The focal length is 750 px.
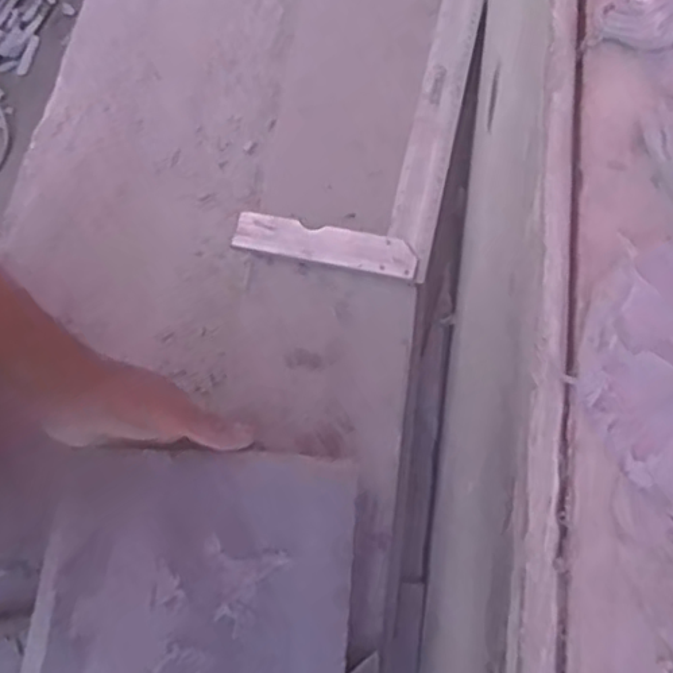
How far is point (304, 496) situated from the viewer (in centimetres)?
54.9

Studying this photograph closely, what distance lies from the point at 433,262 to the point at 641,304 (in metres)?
0.358

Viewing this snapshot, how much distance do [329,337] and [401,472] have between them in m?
0.120

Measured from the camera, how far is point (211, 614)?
0.529 meters

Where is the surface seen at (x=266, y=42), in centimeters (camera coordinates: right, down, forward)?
(-7.8, -33.2, 81.6)

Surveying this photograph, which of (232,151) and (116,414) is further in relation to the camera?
(232,151)

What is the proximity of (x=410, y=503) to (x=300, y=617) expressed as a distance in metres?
0.122

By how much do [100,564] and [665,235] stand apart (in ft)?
1.422

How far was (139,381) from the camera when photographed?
54.2 cm

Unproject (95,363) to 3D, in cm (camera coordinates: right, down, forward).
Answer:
(-16.2, 1.5, 53.0)

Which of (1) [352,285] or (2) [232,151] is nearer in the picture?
(1) [352,285]

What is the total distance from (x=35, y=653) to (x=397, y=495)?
0.262 metres

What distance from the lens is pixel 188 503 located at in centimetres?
55.6

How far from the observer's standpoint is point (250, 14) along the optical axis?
830 millimetres

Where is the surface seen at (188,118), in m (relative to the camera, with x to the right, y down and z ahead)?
(-0.156, -0.235, 0.788)

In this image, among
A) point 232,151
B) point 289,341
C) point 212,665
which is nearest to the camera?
point 212,665

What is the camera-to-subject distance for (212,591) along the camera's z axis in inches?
21.02

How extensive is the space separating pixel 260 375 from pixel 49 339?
0.167 metres

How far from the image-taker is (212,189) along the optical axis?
29.90 inches

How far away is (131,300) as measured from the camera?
2.390ft

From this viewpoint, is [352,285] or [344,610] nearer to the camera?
[344,610]

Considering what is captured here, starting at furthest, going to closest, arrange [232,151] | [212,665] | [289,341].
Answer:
[232,151]
[289,341]
[212,665]

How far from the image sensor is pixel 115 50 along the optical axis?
824mm
